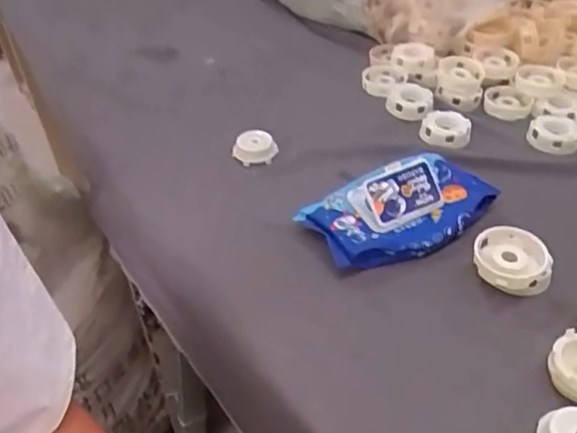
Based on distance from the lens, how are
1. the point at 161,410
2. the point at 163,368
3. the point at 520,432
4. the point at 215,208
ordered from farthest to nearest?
the point at 161,410, the point at 163,368, the point at 215,208, the point at 520,432

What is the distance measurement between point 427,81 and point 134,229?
1.497ft

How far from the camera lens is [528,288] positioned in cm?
53.4

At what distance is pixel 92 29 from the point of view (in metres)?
0.918

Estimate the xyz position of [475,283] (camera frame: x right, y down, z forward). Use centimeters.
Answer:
(18.3, 6.5, 55.2)

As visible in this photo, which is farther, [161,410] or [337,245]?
[161,410]

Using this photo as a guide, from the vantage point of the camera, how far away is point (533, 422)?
1.426 ft

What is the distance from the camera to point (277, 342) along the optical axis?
49.8cm

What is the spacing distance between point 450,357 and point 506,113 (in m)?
0.422

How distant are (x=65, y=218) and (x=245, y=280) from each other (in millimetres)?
389

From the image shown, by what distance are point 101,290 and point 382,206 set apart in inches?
18.94

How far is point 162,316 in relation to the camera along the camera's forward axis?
2.059 ft

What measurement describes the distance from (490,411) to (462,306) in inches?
4.53

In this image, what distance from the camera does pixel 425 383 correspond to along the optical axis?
1.522ft

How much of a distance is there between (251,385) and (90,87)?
1.507 ft

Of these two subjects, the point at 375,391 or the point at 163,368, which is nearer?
the point at 375,391

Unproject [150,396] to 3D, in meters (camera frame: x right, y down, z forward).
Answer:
(-0.239, 0.311, 0.977)

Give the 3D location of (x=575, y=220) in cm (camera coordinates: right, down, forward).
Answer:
(34.0, 0.5, 66.7)

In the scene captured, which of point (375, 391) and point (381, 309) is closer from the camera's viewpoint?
point (375, 391)

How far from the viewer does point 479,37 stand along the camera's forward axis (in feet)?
2.635

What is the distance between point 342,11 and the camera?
86.8cm

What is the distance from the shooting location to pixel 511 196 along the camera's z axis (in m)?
0.668

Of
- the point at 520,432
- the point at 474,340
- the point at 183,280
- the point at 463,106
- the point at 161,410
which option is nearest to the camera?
the point at 520,432
